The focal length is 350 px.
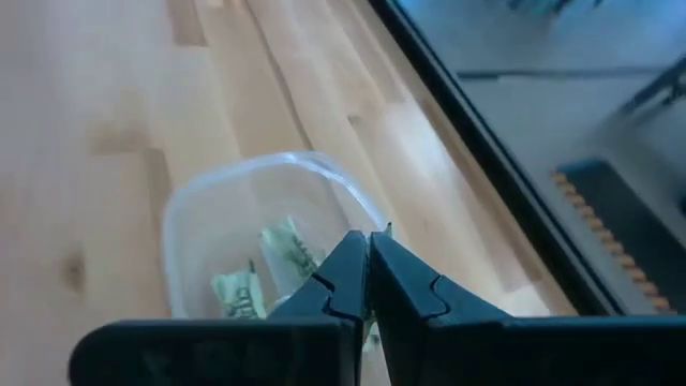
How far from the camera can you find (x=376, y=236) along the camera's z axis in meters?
0.101

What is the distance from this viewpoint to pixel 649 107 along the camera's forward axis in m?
2.417

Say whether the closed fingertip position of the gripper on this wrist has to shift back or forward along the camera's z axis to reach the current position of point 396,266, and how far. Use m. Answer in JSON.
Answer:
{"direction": "back", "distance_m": 0.028}

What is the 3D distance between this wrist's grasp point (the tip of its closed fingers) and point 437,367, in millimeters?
54

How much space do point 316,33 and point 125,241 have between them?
245 mm

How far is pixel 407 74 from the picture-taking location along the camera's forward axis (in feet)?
1.091

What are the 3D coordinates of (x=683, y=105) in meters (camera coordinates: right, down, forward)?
(2.534, -0.638, 2.555)

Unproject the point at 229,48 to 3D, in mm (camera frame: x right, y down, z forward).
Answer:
(-89, -115, 279)

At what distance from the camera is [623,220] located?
1.649 metres

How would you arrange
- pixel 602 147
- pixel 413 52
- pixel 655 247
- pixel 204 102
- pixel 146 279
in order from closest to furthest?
pixel 146 279 < pixel 204 102 < pixel 413 52 < pixel 655 247 < pixel 602 147

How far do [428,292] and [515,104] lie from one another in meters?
2.176

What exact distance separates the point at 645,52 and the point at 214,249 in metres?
3.825

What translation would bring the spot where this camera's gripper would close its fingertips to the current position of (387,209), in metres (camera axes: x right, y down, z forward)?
(0.021, -0.007, 0.126)

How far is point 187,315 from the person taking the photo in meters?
0.166

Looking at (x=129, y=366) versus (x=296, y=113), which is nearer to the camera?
(x=129, y=366)

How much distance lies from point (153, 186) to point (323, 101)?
0.140m

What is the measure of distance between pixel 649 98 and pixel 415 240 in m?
3.180

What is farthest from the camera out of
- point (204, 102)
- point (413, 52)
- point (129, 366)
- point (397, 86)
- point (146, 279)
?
point (413, 52)

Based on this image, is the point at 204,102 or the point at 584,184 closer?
the point at 204,102

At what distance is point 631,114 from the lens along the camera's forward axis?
2.298 metres

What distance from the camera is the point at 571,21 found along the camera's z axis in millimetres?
2875

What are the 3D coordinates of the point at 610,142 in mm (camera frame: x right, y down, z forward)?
(1581, -292, 2021)

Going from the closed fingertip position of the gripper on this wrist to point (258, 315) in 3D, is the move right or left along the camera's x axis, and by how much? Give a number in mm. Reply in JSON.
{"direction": "left", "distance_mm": 49}

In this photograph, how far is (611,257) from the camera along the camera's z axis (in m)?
1.480

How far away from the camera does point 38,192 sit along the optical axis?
177 mm

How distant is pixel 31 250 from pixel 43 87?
0.361ft

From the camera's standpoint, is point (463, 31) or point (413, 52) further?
point (463, 31)
